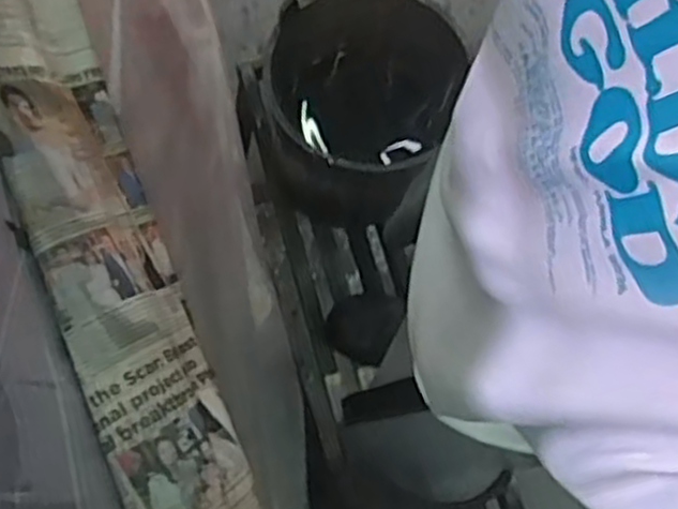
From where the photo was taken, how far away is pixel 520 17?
389 mm

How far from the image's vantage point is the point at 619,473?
0.35 meters

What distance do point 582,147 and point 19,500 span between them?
345 millimetres

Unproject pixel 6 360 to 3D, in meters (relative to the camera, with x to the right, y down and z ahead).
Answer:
(-0.204, 0.065, 0.473)

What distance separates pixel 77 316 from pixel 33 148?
128 mm

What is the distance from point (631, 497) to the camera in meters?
0.35

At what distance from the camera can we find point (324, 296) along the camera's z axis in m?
1.34

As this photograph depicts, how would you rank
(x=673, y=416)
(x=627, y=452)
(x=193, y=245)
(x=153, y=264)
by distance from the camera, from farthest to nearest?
(x=193, y=245)
(x=153, y=264)
(x=627, y=452)
(x=673, y=416)

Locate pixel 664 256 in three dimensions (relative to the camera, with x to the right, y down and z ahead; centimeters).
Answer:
(11.0, 0.1, 29.0)

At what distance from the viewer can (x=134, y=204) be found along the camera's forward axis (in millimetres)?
648

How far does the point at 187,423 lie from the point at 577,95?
0.33 metres

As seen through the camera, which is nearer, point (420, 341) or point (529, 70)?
point (529, 70)

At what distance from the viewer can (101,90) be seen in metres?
0.66

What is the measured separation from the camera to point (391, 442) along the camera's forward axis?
2.668 ft

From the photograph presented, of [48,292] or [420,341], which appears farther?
[420,341]

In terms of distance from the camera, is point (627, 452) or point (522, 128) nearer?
point (627, 452)

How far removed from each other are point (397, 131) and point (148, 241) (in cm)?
67.4

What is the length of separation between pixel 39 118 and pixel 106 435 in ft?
0.78

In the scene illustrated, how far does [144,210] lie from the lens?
25.74 inches

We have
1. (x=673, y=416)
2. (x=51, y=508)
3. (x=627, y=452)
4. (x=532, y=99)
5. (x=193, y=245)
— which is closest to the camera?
(x=673, y=416)

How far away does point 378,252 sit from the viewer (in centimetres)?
133.1

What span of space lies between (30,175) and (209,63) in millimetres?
503

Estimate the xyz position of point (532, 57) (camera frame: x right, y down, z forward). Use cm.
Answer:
(8.8, -9.1, 39.0)
